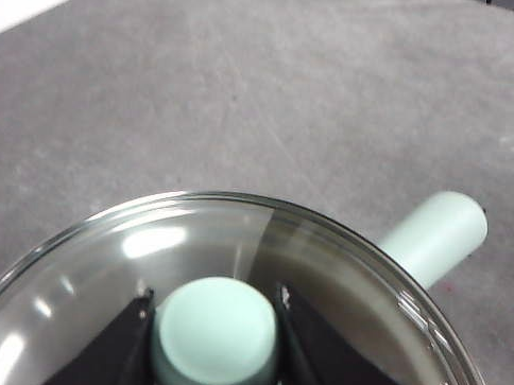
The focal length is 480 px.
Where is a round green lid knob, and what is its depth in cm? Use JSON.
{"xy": [213, 338], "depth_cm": 9.7}
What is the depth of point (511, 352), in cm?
30.7
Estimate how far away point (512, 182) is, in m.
0.41
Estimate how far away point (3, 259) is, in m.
0.34
